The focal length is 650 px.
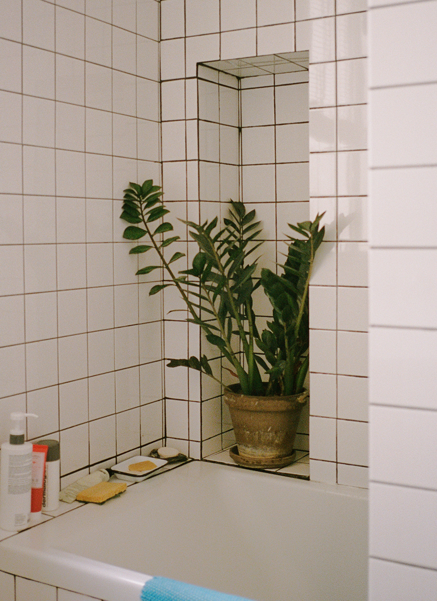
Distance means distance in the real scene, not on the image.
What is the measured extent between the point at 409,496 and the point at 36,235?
1.31 meters

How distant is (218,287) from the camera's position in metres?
2.02

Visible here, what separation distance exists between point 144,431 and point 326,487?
0.65 metres

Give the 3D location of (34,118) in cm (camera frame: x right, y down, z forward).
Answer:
(-50, -50, 178)

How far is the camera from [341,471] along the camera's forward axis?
206cm

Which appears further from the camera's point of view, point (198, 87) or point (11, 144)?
point (198, 87)

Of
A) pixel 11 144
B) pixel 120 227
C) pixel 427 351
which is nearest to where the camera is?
pixel 427 351

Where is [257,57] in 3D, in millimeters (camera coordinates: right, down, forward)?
(127, -789, 2111)

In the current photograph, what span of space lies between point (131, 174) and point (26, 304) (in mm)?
608

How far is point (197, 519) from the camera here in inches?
77.5

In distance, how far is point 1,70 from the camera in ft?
5.52

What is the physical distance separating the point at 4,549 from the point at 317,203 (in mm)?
1295

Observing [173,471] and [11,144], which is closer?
[11,144]

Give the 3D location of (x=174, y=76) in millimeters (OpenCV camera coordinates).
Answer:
(-150, -769, 2232)

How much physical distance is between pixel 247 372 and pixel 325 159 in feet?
2.91

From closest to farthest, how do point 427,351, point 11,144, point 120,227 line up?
point 427,351, point 11,144, point 120,227

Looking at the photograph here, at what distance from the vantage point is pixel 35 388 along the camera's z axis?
182 centimetres

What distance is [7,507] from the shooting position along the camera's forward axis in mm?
1638

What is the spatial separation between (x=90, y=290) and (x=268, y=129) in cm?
93

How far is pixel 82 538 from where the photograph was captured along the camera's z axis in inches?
64.7

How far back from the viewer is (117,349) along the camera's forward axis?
212cm

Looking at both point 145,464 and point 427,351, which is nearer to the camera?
point 427,351

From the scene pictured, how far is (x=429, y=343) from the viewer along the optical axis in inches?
31.4
